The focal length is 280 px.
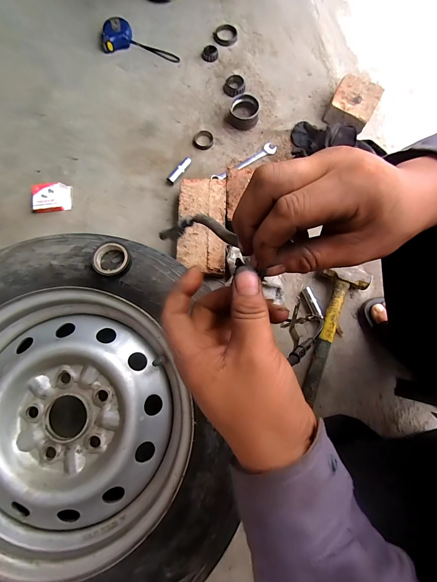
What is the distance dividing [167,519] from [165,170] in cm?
70.2

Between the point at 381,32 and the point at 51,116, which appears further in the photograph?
the point at 381,32

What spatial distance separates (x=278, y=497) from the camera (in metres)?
0.159

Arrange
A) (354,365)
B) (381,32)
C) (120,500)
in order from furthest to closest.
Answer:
(381,32)
(354,365)
(120,500)

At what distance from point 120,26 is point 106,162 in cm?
39.7

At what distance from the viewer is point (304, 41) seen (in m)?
0.800

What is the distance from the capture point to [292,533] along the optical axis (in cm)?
15.6

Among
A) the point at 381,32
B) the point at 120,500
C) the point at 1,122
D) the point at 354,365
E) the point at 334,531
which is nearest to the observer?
the point at 334,531

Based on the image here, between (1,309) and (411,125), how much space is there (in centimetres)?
148.9

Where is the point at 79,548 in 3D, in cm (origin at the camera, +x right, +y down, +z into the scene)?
(-20.3, 37.6, 40.7)

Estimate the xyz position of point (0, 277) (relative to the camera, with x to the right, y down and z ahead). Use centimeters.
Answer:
(-34.6, -2.2, 44.2)

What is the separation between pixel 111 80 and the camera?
771 mm

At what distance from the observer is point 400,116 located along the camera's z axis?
1.114m

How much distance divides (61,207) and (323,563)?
0.780 metres

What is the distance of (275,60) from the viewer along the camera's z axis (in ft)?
2.589

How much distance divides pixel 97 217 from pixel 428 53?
129.7cm

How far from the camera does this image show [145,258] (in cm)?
46.3

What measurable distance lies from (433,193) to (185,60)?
34.16 inches

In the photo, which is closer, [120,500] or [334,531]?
[334,531]

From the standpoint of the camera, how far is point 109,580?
37.2 centimetres

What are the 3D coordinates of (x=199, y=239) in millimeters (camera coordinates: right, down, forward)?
(-42, -116, 621)

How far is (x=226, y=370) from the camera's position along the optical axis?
172 mm

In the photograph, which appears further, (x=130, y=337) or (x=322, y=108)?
(x=322, y=108)
